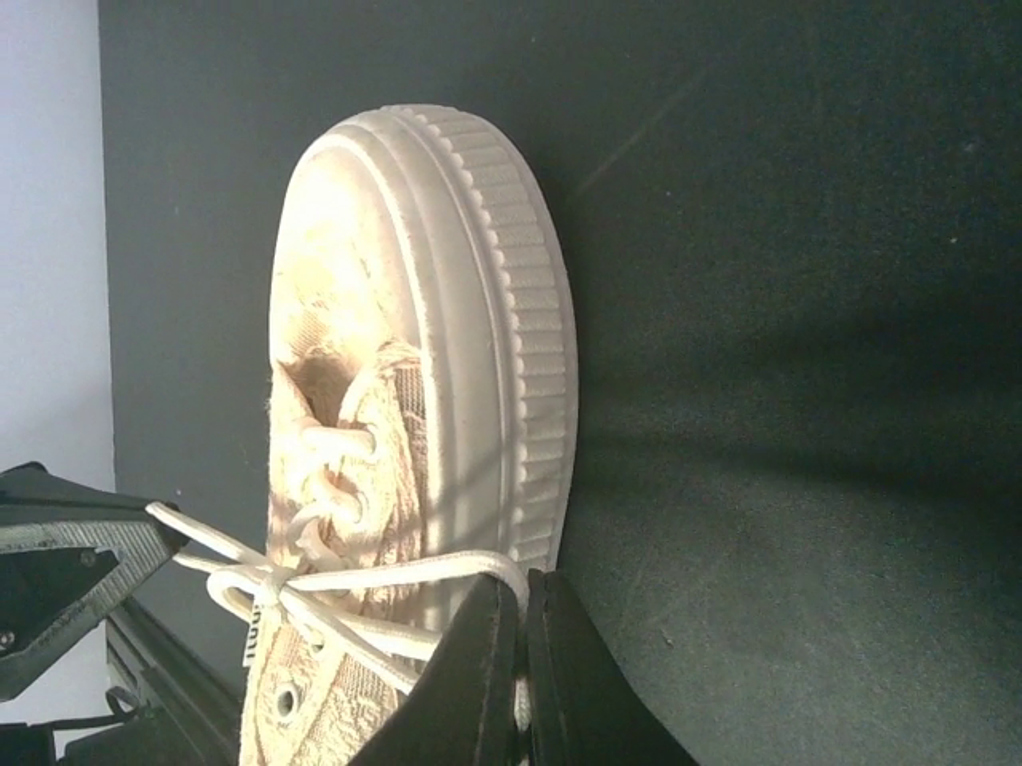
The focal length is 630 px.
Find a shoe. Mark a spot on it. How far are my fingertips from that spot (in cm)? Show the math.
Where the fingertips would meet: at (522, 602), depth ≈ 9.6 cm
Shoe: at (423, 399), depth ≈ 13.4 cm
Forward = object depth − fingertip depth = 13.4 − 9.6 = 3.8 cm
Right of the fingertips ≈ -2.0 cm
Down from the fingertips ≈ -3.0 cm
Distance = √(forward² + right² + down²) = √(3.8² + (-2.0)² + (-3.0)²) = 5.2 cm
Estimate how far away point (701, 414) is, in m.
0.131
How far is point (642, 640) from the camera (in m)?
0.144
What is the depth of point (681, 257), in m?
0.134
